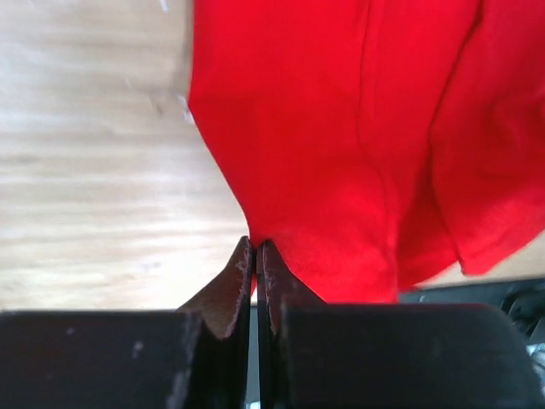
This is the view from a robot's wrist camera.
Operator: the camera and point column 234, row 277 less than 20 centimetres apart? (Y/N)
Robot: Y
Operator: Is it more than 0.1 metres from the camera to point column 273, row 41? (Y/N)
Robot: Y
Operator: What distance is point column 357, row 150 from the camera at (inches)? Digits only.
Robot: 9.3
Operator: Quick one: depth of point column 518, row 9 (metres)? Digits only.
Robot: 0.225
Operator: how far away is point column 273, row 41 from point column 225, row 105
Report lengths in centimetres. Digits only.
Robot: 4.1
